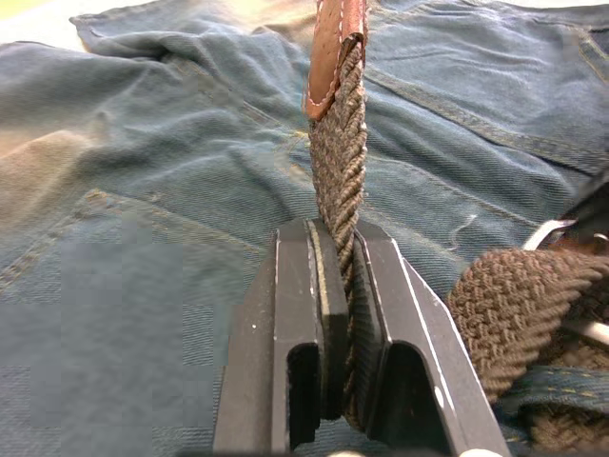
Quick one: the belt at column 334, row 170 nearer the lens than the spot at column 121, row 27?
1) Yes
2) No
1)
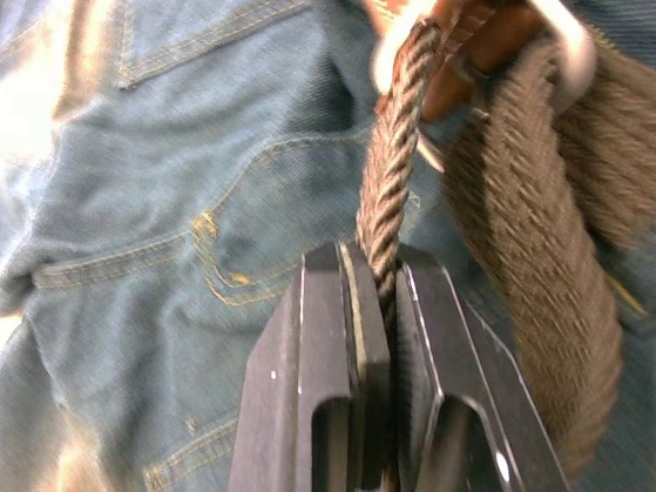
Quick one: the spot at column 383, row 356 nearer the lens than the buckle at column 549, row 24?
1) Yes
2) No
1)
